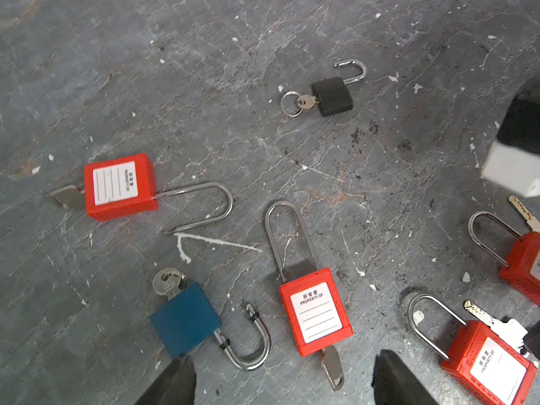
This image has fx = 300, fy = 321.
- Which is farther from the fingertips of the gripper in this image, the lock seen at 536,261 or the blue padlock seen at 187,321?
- the lock
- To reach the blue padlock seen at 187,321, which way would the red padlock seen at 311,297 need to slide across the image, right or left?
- left
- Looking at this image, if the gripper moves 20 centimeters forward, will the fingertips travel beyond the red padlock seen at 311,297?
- yes
